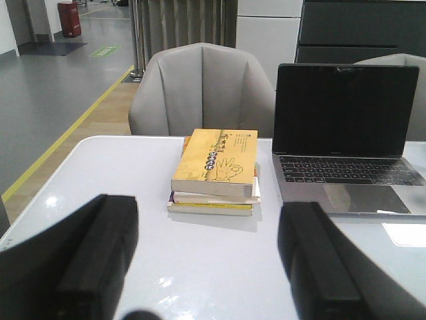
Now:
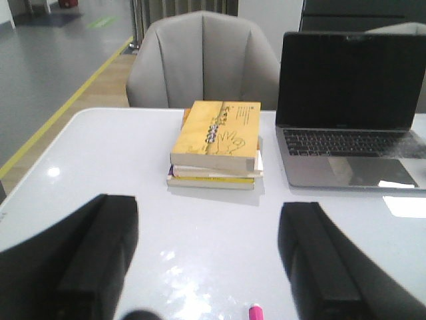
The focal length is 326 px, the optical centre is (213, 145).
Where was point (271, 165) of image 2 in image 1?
[268, 191]
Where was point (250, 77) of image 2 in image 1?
[248, 106]
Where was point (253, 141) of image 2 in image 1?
[251, 168]
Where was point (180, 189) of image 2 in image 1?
[180, 215]
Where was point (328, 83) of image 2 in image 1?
[321, 113]
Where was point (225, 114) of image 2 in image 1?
[223, 141]
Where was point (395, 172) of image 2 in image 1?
[388, 198]
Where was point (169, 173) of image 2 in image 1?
[169, 200]
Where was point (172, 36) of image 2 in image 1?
[172, 67]
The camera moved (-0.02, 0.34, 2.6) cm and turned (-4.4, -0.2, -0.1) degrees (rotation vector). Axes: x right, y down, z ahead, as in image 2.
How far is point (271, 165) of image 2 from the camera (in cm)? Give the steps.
Match in image 1: (268, 191)
Lens distortion: small
Without the rotation = (268, 191) rotated by (4.4, 0.2, 0.1) degrees = (269, 166)
Shift in x = 269 - 271 = -2 px, too small to triangulate
Depth: about 63.2 cm
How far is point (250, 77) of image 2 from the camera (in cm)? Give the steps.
Match in image 1: (248, 106)
Lens distortion: small
Without the rotation = (248, 106) rotated by (4.4, 0.2, 0.1) degrees = (250, 80)
Shift in y = 80 - 77 = 3 px, too small to triangulate
Depth: about 101.9 cm
